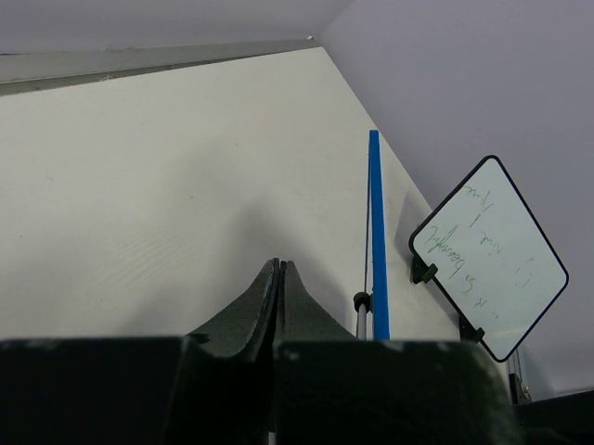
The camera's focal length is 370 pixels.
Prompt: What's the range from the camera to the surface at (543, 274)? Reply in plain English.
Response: It's about 24.3 in away.

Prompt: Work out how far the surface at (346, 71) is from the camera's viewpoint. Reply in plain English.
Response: It's about 29.9 in away.

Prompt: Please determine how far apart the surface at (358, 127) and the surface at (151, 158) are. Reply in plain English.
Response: Roughly 18.0 in in a straight line.

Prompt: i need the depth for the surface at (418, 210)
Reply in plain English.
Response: 27.8 in, roughly.

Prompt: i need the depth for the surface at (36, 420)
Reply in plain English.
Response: That's 1.1 in.

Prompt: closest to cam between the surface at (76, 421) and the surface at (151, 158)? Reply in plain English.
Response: The surface at (76, 421), it seems.

